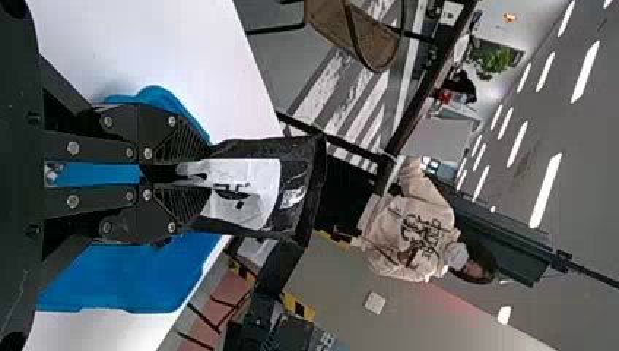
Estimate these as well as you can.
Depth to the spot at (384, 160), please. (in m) 1.38
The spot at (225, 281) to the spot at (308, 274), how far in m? 0.72
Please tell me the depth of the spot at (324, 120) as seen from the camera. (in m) 3.22
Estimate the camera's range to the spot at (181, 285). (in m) 0.53
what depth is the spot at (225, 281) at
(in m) 2.70
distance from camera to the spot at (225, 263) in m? 2.69
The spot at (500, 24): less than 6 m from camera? nope
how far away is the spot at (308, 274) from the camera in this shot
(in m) 2.62
